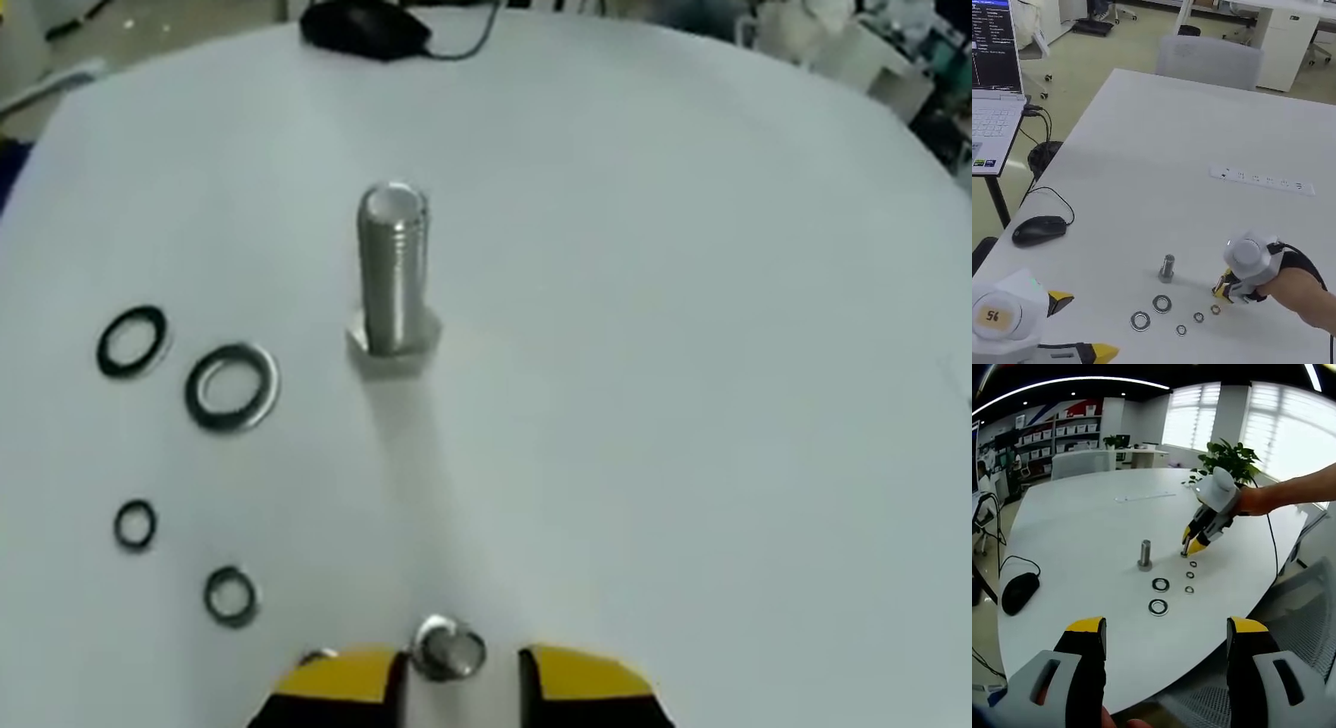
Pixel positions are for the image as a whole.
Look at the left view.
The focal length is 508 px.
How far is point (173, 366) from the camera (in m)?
0.174
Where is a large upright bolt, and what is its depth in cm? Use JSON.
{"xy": [392, 275], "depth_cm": 13.8}
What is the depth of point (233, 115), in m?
0.250
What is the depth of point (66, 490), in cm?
14.9
